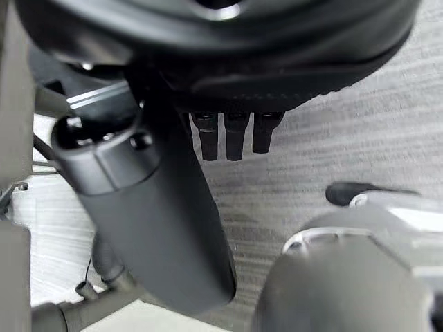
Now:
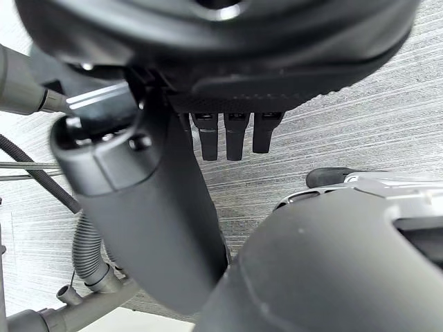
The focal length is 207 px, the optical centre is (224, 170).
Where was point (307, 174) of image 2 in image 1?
[327, 187]
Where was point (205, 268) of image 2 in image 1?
on the gripper
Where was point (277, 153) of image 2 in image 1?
[297, 163]
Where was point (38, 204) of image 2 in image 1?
[62, 197]
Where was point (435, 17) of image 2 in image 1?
out of view
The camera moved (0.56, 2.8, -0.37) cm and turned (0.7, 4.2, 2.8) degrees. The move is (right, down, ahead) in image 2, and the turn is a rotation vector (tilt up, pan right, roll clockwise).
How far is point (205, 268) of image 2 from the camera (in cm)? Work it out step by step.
In image 1: it moves with the camera, so can't triangulate
Estimated depth ~ 7.5 cm
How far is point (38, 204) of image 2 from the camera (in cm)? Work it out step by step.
In image 1: (62, 197)
Lens distortion: small
Corrected for the turn = (62, 197) rotated by (-0.7, -4.2, -2.8) degrees = (37, 210)
Disparity in y = 210 - 204 = 6 px, too small to triangulate
Estimated depth ~ 100.4 cm
